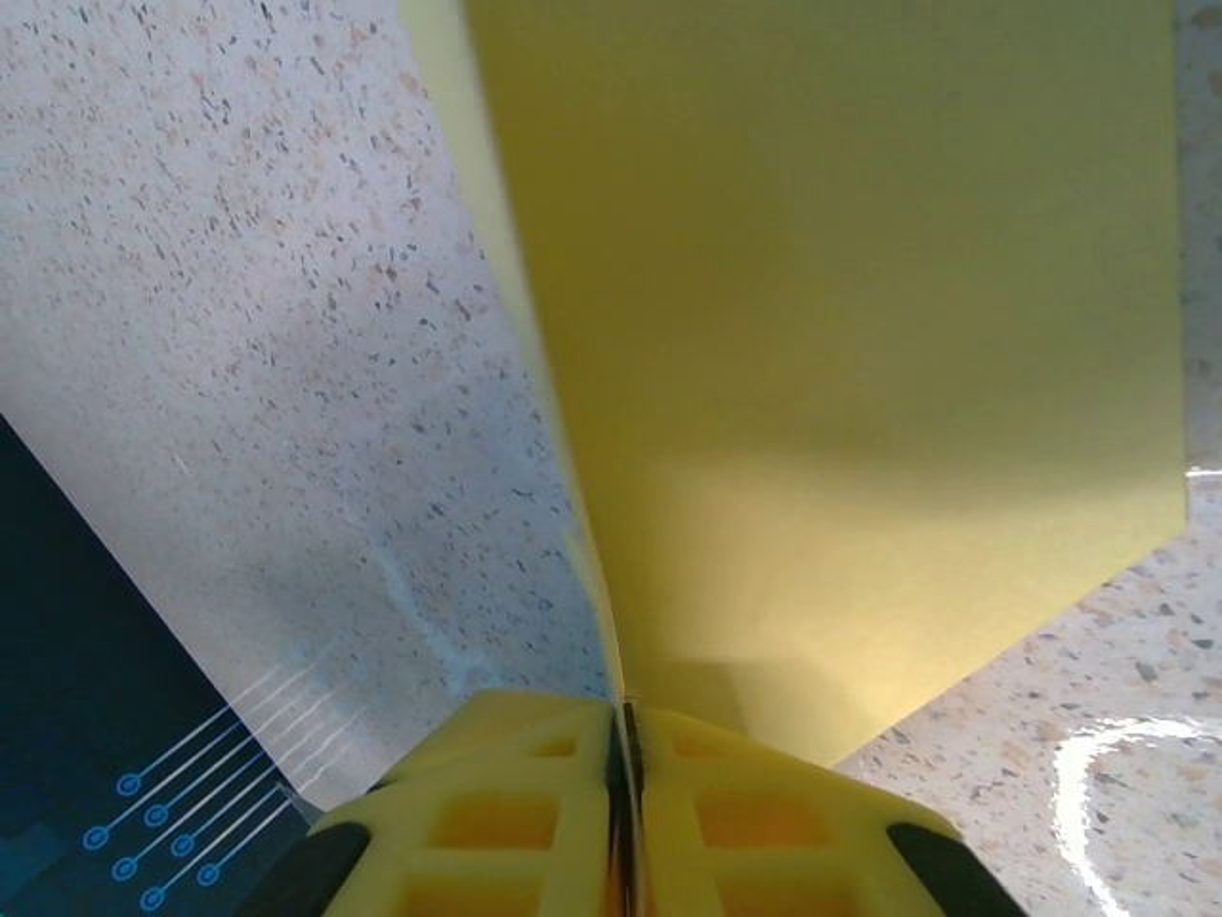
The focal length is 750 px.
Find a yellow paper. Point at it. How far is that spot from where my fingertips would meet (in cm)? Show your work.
Where the fingertips would meet: at (624, 744), depth ≈ 9.3 cm
Yellow paper: at (833, 256), depth ≈ 8.8 cm
Ahead = object depth − fingertip depth = 8.8 − 9.3 = -0.5 cm
Right of the fingertips ≈ 2.5 cm
Down from the fingertips ≈ -5.9 cm
Distance = √(ahead² + right² + down²) = √((-0.5)² + 2.5² + (-5.9)²) = 6.4 cm
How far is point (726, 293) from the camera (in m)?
0.099
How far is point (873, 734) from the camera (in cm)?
13.0
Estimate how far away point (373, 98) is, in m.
0.130
